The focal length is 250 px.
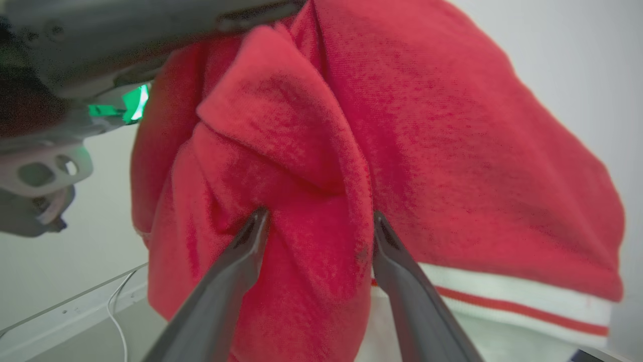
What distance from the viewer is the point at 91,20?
64 millimetres

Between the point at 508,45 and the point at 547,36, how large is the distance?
0.193 feet

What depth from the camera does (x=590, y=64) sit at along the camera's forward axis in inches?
14.69

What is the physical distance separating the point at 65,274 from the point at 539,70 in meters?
0.979

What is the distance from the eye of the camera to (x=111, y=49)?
69 mm

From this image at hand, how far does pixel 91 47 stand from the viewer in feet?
0.218

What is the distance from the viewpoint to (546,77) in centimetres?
42.0

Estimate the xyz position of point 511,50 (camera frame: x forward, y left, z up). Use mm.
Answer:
(441, -355, 279)

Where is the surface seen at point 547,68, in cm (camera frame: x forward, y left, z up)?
(41.4, -40.1, 23.3)

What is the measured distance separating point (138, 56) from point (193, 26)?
0.064 feet

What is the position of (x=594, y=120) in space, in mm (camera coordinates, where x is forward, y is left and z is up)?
(393, -466, 136)

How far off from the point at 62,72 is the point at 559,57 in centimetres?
62.3

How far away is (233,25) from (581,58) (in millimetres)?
577

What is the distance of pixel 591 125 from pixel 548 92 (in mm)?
90

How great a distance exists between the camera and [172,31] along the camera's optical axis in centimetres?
7.2

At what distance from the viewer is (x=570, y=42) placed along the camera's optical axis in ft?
1.249

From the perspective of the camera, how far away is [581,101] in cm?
39.7

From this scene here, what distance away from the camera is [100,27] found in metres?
0.065
